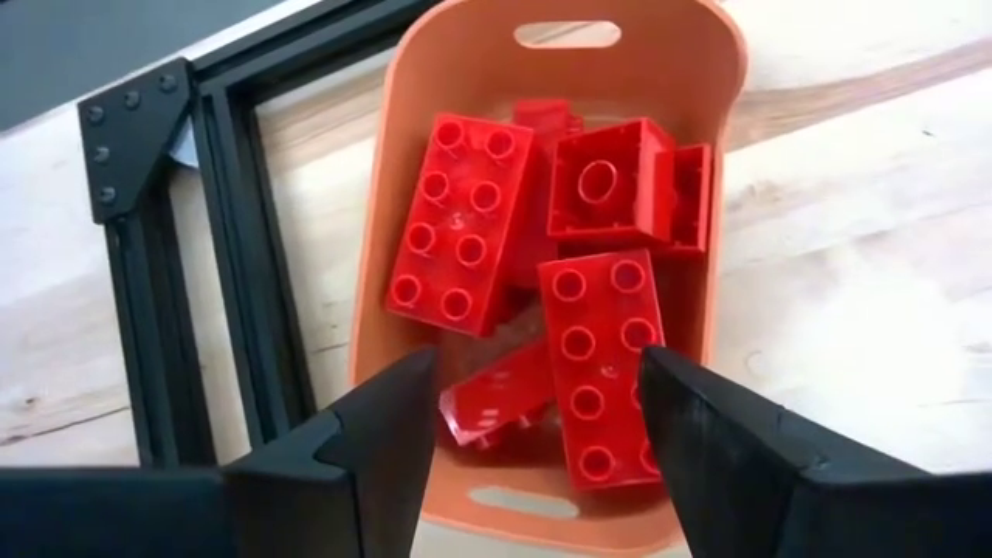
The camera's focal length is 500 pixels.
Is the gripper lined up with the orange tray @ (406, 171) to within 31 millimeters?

no

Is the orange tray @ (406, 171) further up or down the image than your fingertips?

up

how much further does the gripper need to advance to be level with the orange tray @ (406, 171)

70 millimeters

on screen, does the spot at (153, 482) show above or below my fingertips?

below

